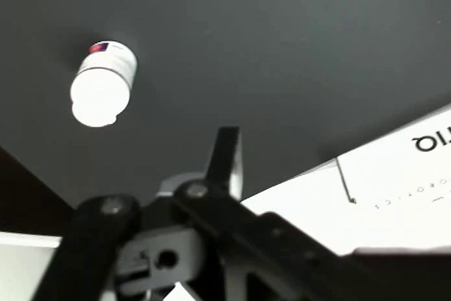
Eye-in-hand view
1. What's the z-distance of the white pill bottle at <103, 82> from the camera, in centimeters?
47 centimeters
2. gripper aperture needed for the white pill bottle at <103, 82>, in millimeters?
55 millimeters
